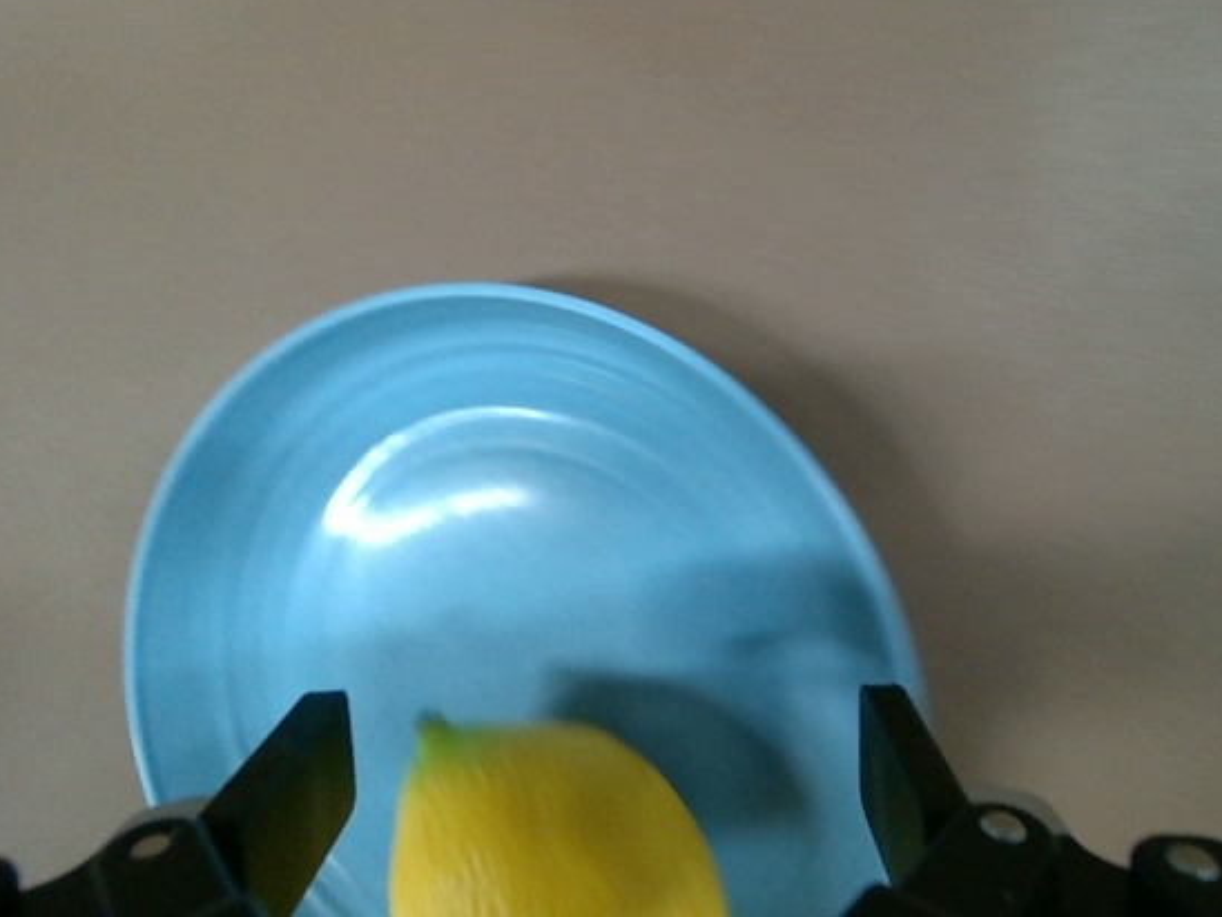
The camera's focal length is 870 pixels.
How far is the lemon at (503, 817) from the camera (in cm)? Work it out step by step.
Physical span ≈ 5.7 cm
Endpoints: (398, 817), (692, 817)
Apparent span = 692 − 398 = 294 px
Depth = focal length × physical span ÷ apparent span = 870 × 5.7 ÷ 294 = 16.9 cm
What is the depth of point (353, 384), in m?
0.21
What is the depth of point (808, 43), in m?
0.19
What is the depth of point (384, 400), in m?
0.21
